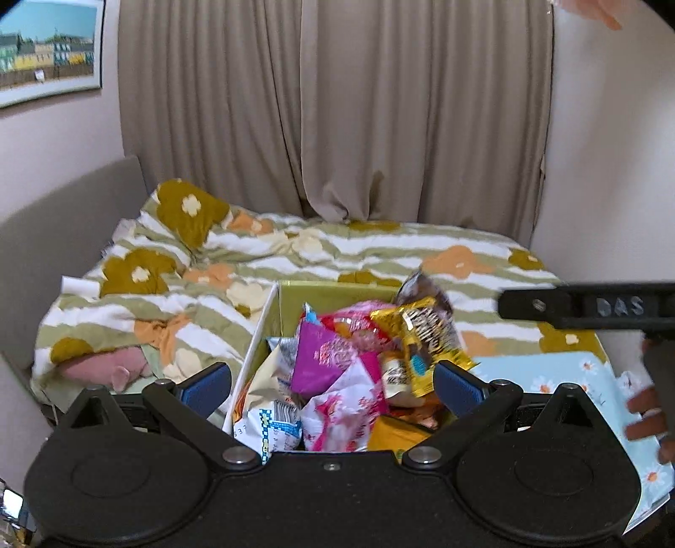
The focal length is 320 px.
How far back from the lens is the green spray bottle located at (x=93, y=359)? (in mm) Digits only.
No green spray bottle visible
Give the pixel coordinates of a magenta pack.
(x=324, y=358)
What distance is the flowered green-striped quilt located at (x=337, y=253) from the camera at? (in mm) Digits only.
1187
